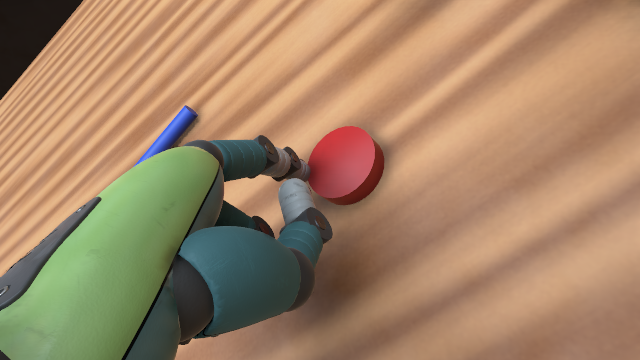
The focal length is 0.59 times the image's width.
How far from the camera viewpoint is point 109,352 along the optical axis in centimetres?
6.9

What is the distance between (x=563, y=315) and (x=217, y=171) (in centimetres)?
13.6

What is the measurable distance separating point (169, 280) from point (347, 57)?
0.210 m

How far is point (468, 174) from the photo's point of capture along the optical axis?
0.182 m

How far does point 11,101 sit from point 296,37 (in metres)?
0.729

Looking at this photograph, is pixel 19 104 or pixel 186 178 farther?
pixel 19 104

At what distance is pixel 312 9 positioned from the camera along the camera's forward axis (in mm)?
304

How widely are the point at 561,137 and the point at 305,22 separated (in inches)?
8.21

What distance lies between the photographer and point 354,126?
21.7 centimetres

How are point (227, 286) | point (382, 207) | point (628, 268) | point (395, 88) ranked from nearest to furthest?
point (227, 286)
point (628, 268)
point (382, 207)
point (395, 88)

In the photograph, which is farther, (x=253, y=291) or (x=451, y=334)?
(x=451, y=334)

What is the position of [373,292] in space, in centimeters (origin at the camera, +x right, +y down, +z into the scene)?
(2.6, 5.5, 18.6)

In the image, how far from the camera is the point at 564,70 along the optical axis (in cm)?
17.6

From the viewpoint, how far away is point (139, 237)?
3.48 inches

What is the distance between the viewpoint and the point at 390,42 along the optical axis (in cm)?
24.3

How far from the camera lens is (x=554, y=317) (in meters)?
0.143

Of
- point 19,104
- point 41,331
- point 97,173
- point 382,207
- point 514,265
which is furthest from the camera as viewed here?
point 19,104

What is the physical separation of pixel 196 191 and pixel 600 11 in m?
0.196

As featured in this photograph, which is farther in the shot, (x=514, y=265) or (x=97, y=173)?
(x=97, y=173)

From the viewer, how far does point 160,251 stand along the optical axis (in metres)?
0.089

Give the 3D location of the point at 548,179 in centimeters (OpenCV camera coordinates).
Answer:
(9.7, 0.0, 16.2)

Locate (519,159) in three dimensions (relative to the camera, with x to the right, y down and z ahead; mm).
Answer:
(89, -9, 172)

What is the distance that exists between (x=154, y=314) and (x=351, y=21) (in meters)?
0.245
